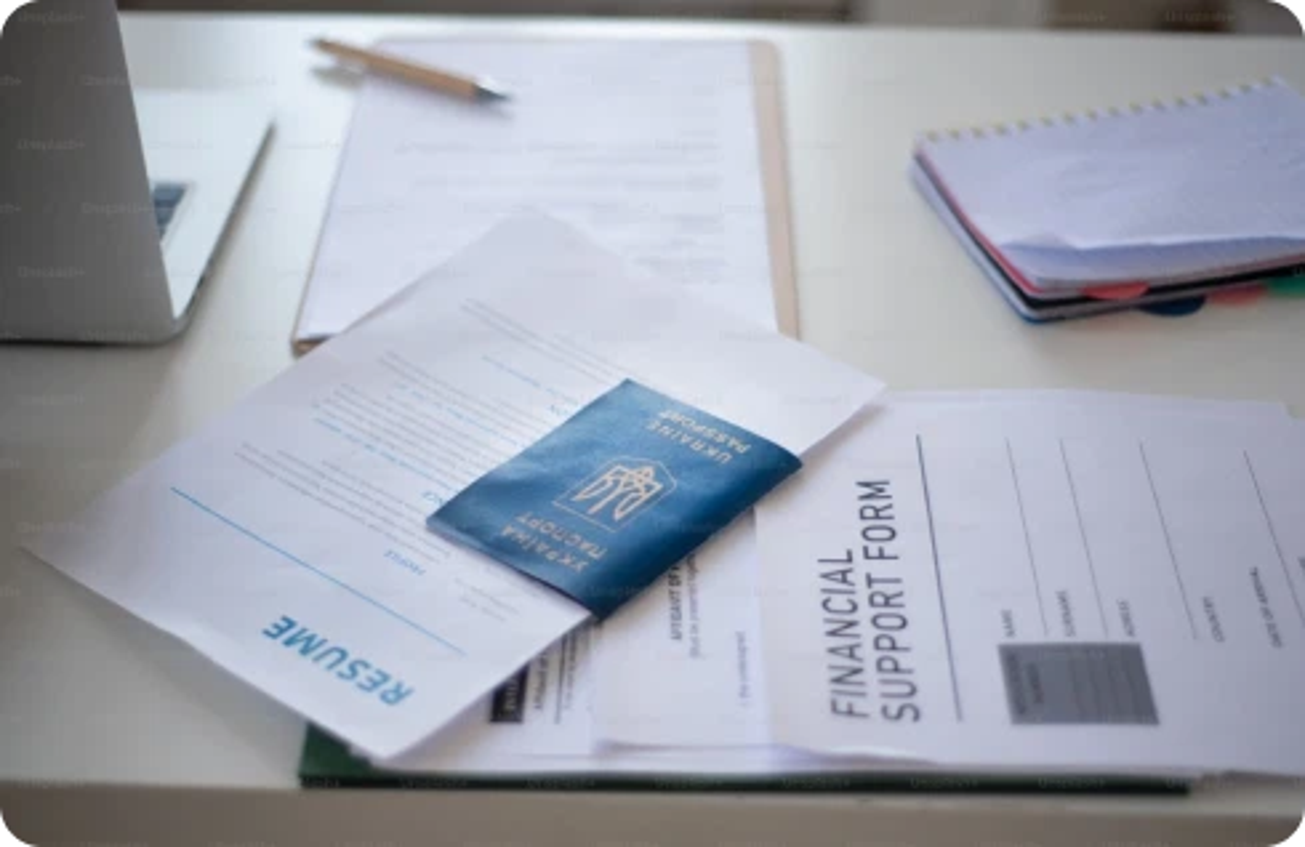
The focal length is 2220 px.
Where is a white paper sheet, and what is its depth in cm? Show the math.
Position in the image: (392, 448)
Edge pixels: (145, 616), (720, 312)
Size in pixels = √((720 - 145)² + (616 - 312)²) = 650 px
Physical size ≈ 26.3 cm
Depth = focal length × physical size / size in pixels = 2220 × 26.3 / 650 = 89.8 cm
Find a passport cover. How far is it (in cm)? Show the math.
Position in the image: (616, 496)
Edge pixels: (435, 531), (792, 454)
Size in pixels = √((792 - 435)² + (531 - 454)²) = 365 px
Physical size ≈ 14.5 cm
Depth = focal length × physical size / size in pixels = 2220 × 14.5 / 365 = 88.2 cm
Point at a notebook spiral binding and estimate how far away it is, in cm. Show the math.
Position in the image: (1101, 113)
Edge pixels: (925, 139), (1285, 83)
Size in pixels = √((1285 - 925)² + (139 - 83)²) = 364 px
Physical size ≈ 18.4 cm
Depth = focal length × physical size / size in pixels = 2220 × 18.4 / 364 = 112.2 cm
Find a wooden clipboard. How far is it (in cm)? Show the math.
Position in the image: (771, 195)
Edge pixels: (291, 339), (786, 174)
Size in pixels = √((786 - 291)² + (339 - 174)²) = 522 px
Physical size ≈ 26.5 cm
Depth = focal length × physical size / size in pixels = 2220 × 26.5 / 522 = 112.7 cm
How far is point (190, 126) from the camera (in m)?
1.129
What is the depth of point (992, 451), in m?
0.908
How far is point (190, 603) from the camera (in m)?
0.840
